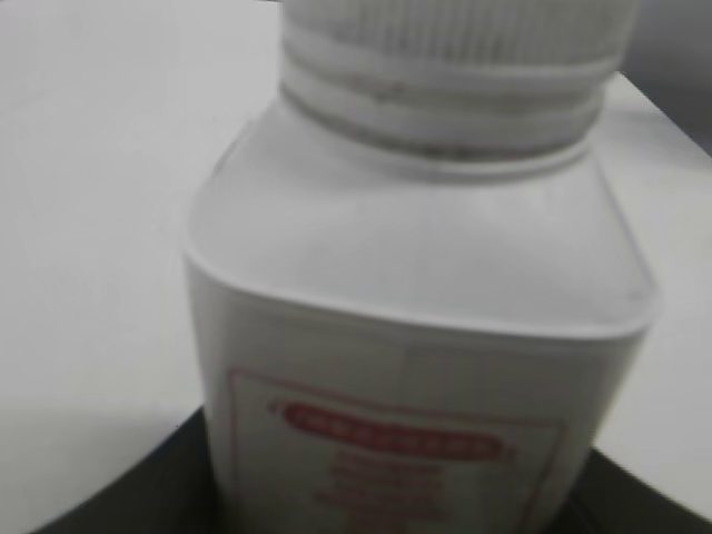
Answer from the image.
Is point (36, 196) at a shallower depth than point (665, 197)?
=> yep
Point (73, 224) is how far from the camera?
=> 21.5 cm
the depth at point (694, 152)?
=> 33.7 cm
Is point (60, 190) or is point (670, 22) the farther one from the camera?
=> point (670, 22)
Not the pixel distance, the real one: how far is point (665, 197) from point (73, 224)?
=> 28.0 cm
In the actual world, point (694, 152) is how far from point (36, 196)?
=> 35.7 cm
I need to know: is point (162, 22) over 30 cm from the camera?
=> yep
